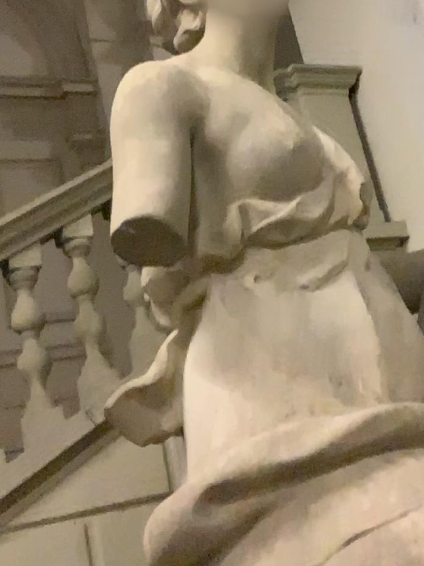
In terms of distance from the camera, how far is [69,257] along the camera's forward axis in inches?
160

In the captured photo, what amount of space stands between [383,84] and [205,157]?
271 centimetres

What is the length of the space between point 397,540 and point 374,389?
0.42m

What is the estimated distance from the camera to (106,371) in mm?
3926

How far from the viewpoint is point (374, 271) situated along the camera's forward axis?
2.37 metres

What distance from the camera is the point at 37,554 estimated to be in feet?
11.5

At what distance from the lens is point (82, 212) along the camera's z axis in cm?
420

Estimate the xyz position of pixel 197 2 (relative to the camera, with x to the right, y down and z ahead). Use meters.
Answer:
(-0.04, -0.76, 2.58)

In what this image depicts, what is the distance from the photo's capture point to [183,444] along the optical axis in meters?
2.13

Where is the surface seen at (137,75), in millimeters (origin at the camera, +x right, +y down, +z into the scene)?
(-180, -496, 2312)

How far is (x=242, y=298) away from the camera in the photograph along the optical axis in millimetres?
2244

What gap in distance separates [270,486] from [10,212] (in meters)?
2.28

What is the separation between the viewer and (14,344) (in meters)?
3.85

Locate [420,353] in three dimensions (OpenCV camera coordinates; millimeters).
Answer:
(493, 167, 2316)

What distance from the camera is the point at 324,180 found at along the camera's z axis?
229 cm
